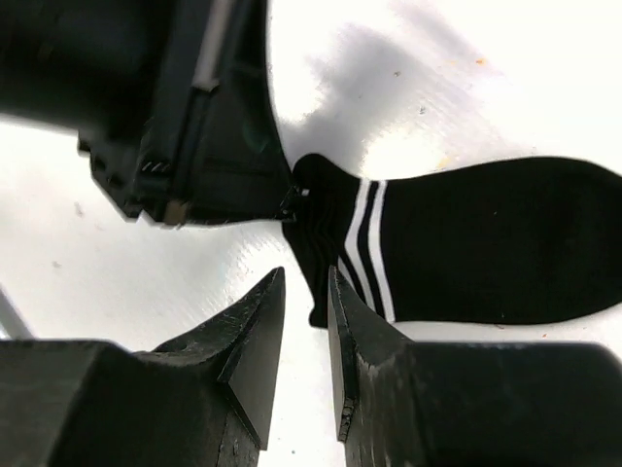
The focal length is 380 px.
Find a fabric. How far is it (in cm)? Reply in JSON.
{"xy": [508, 242], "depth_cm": 18.8}
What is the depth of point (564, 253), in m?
0.181
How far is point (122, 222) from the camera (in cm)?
24.6
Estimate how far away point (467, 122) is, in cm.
20.0
